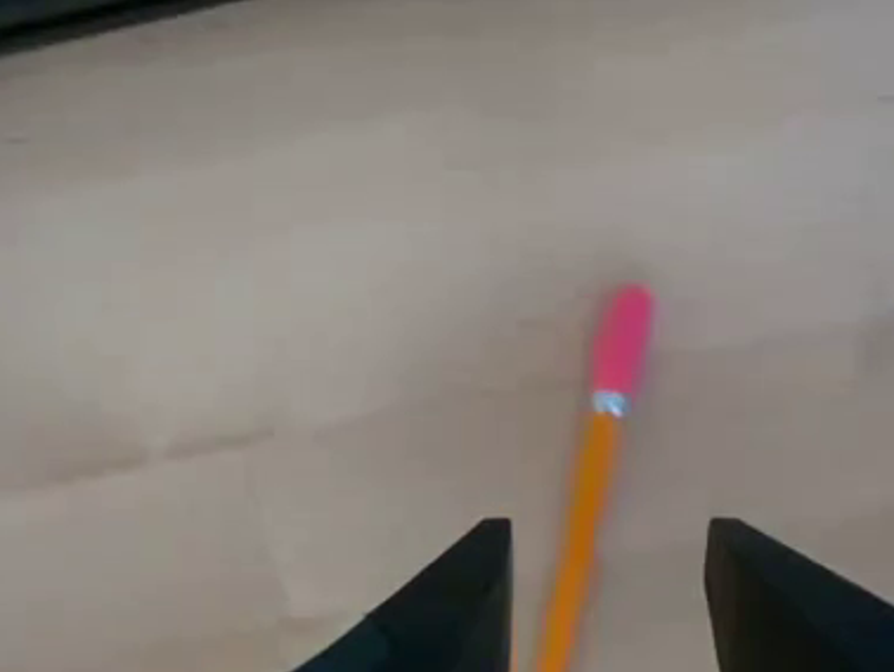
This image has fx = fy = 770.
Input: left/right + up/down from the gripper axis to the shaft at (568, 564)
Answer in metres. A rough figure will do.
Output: It's 0.01 m left and 0.05 m down in the gripper's frame.
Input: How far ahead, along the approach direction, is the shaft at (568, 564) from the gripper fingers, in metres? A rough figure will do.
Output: Around 0.07 m forward.
